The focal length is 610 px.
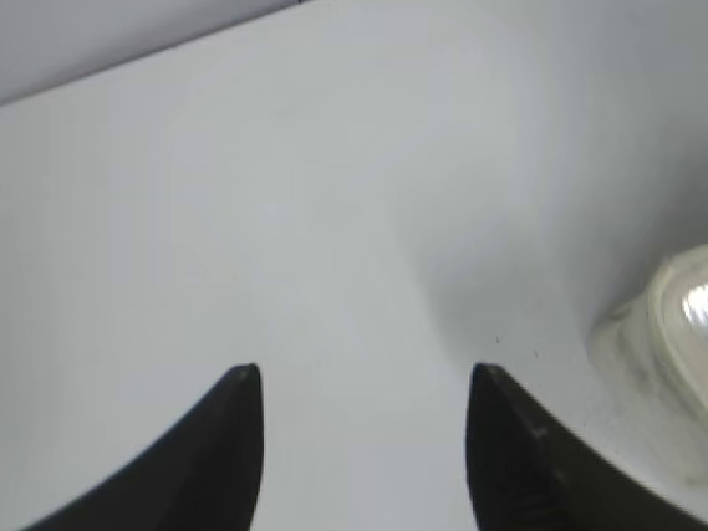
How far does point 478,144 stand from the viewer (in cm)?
52.0

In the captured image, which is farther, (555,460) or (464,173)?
(464,173)

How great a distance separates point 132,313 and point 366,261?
0.674 ft

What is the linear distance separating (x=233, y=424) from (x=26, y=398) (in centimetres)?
50.3

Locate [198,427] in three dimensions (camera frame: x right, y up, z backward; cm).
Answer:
(-2.3, -2.4, -9.2)

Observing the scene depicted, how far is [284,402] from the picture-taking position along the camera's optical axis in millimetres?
492

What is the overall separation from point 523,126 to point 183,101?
310mm

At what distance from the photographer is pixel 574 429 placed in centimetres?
46.0

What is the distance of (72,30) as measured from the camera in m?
0.551

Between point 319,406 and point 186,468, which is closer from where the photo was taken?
point 186,468

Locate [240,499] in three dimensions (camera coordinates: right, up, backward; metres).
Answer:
(-0.019, -0.039, -0.104)

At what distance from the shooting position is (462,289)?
0.494 meters

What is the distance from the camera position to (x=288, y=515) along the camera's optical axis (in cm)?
47.1

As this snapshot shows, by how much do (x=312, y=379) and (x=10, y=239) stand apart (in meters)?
0.310

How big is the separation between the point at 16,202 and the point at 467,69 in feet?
1.410

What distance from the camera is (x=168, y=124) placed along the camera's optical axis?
56.5 centimetres

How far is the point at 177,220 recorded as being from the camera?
542 mm

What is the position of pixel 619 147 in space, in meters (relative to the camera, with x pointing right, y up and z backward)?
(0.216, 0.097, -0.502)

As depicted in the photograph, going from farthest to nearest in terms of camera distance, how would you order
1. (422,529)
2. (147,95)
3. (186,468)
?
(147,95) > (422,529) > (186,468)

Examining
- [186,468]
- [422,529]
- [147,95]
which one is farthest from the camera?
[147,95]

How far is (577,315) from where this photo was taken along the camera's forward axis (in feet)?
1.568

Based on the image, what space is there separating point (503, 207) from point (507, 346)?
11.4cm

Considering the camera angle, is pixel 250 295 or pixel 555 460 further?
pixel 250 295
